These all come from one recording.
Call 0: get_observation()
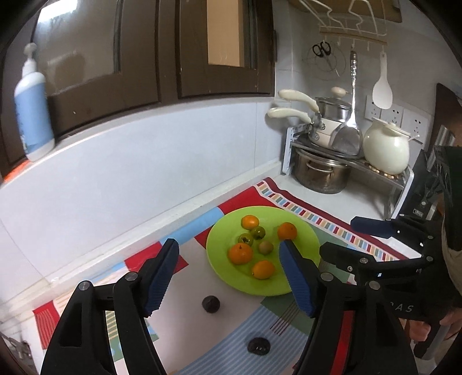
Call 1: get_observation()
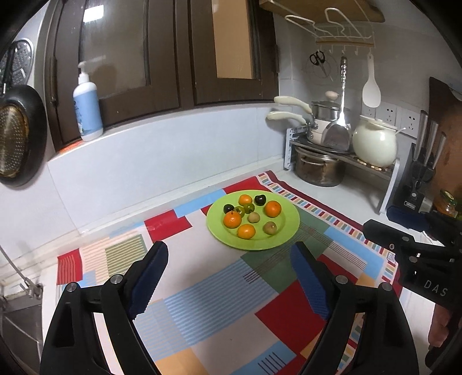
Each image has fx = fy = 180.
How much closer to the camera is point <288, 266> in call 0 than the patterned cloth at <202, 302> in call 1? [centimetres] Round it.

16

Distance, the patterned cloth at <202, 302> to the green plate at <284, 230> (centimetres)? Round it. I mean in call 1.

23

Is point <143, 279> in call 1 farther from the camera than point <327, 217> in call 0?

No.

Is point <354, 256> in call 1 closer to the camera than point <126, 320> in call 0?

No.

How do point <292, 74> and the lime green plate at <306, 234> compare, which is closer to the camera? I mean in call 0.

lime green plate at <306, 234>

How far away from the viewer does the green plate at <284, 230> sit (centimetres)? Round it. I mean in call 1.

37

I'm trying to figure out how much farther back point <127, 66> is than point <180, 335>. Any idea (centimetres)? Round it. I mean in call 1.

10

